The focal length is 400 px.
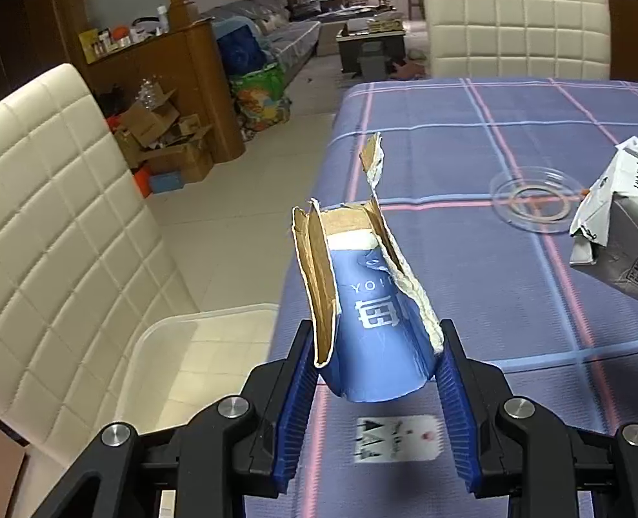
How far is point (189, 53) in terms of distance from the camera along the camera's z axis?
6.355 feet

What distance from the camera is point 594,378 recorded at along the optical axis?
0.18 m

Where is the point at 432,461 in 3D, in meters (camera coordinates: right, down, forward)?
(0.052, 0.100, 0.171)

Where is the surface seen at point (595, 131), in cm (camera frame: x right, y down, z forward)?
(33.3, -15.6, 38.2)

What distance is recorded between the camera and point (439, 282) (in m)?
0.26

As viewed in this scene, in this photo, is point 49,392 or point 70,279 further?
point 70,279

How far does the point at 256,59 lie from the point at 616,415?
2.84m

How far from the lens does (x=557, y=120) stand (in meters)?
0.41

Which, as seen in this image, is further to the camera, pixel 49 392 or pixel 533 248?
pixel 49 392

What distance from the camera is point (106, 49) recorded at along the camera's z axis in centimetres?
202.8

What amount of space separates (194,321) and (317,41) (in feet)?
14.88

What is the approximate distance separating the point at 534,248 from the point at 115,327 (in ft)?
1.72

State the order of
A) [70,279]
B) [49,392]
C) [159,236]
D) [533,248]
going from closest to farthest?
[533,248], [49,392], [70,279], [159,236]

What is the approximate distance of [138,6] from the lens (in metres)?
1.95

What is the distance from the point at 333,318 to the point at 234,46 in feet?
9.18

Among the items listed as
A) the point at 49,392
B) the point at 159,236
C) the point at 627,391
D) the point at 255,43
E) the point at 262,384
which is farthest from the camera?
the point at 255,43

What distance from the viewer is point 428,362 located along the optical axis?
0.331ft

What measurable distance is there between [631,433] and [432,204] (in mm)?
288

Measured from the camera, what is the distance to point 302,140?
7.808ft

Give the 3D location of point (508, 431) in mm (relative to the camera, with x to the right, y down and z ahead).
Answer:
(36, 35, 67)

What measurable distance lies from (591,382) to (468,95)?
0.46m

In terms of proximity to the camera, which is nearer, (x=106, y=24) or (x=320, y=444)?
(x=320, y=444)

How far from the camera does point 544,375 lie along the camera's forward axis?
18.8 cm
